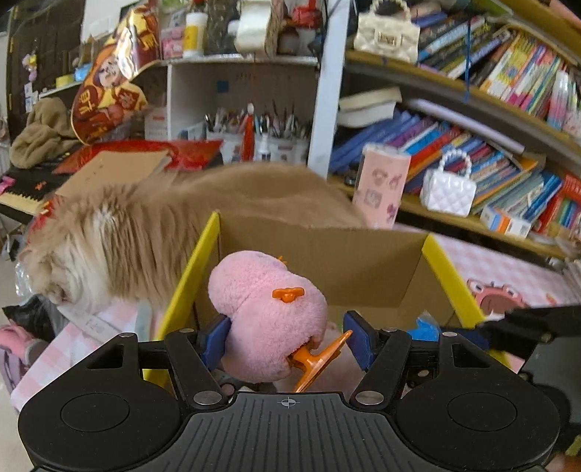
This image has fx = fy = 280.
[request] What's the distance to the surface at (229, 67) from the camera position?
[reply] 74.7 centimetres
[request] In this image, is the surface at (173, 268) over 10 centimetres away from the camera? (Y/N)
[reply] Y
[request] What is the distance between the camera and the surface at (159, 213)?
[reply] 30.4 centimetres
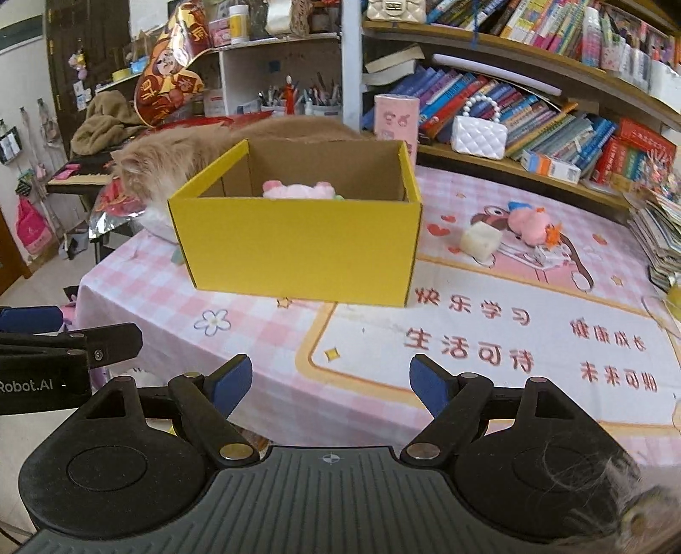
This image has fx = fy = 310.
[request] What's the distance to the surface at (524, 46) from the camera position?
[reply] 41.8 centimetres
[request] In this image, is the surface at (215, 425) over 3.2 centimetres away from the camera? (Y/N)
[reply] Y
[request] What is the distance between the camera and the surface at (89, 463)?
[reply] 4.2 centimetres
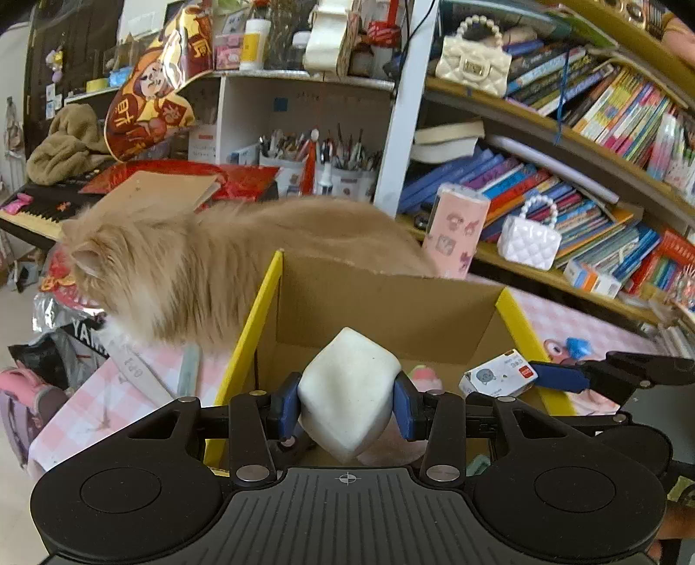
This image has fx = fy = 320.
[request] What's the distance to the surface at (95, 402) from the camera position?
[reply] 23.6 centimetres
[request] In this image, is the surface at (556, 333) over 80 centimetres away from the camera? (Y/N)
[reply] N
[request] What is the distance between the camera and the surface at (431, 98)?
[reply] 54.1 centimetres
